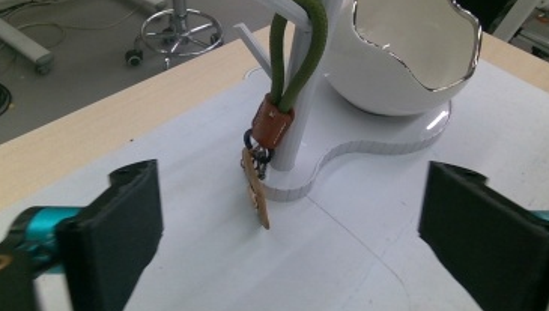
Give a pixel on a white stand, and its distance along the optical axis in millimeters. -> column 352, row 129, 291 mm
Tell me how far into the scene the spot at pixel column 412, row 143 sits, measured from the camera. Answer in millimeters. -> 294 mm
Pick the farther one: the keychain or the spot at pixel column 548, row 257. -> the keychain
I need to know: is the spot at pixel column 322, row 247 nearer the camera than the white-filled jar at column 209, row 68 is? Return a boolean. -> not visible
